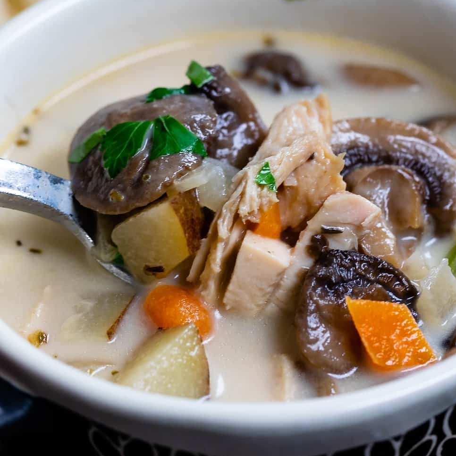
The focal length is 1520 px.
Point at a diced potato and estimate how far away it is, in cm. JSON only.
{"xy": [160, 236], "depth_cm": 27.3}
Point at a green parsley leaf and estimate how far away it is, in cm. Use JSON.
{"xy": [123, 144], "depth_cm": 27.4}
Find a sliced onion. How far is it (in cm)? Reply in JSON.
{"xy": [208, 183], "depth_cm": 27.8}
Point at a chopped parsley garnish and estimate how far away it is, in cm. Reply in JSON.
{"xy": [137, 139], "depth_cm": 27.4}
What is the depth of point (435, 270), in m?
0.282
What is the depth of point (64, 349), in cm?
27.2
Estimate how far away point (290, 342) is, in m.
0.272
